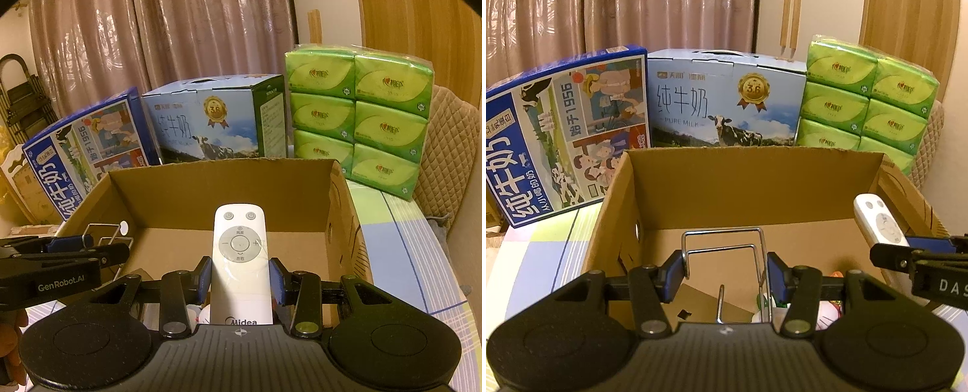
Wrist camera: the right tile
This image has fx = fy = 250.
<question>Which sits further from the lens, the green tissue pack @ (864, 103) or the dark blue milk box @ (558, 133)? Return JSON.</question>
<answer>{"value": "green tissue pack"}</answer>
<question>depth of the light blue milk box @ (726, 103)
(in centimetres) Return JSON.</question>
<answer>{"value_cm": 35.3}</answer>
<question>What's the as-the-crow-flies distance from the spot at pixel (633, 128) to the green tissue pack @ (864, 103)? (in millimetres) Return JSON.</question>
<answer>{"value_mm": 403}</answer>
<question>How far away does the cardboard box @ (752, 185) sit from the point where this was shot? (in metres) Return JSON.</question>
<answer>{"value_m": 0.296}</answer>
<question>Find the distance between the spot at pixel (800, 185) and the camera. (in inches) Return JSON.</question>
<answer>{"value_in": 12.0}</answer>
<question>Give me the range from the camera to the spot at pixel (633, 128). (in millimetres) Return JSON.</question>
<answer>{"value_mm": 320}</answer>
